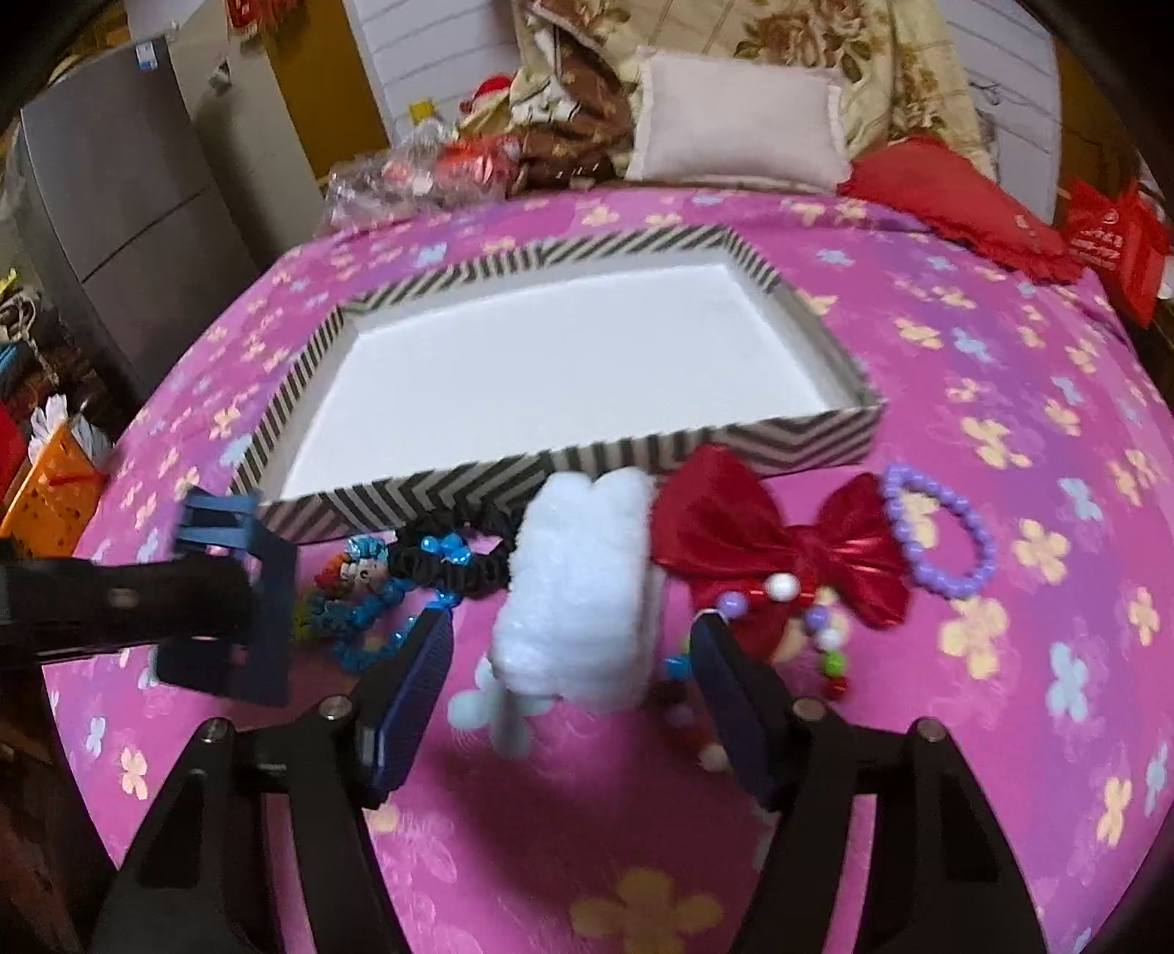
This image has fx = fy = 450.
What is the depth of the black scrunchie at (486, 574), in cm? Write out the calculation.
True size ≈ 3.7 cm
Opposite edges: (443, 590), (460, 504)
Size in the image = sqrt((460 - 443)^2 + (590 - 504)^2) = 88 px
Distance from the camera = focal length * true size / size in the image = 450 * 3.7 / 88 = 18.9 cm
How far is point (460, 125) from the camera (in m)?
0.704
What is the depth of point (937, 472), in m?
0.165
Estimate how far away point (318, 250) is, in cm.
63.3
